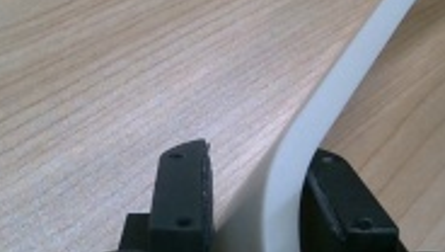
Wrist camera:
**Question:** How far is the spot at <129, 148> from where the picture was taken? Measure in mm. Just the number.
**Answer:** 128

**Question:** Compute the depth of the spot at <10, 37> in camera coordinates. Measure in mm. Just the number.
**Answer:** 134

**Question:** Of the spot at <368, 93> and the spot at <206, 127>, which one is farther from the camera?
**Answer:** spot at <368, 93>

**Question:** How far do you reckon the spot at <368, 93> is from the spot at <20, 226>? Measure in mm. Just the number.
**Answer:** 105

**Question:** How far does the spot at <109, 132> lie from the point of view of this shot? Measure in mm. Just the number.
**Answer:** 129

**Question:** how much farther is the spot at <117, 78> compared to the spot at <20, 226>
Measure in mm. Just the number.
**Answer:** 25

